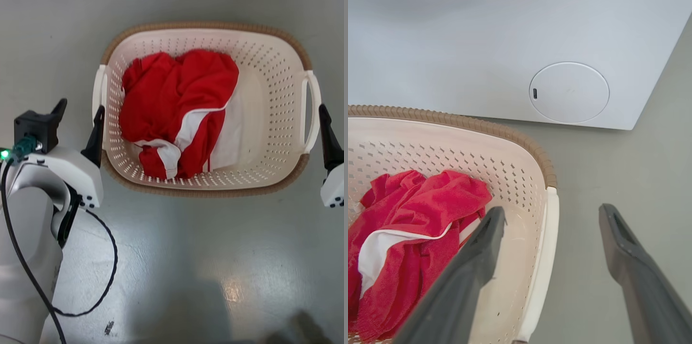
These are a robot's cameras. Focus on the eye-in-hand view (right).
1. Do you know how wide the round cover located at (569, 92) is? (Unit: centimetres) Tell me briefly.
The real width of the round cover located at (569, 92) is roughly 10.0 cm.
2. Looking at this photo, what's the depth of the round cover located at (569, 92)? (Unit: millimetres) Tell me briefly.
In this image, the depth of the round cover located at (569, 92) is roughly 289 mm.
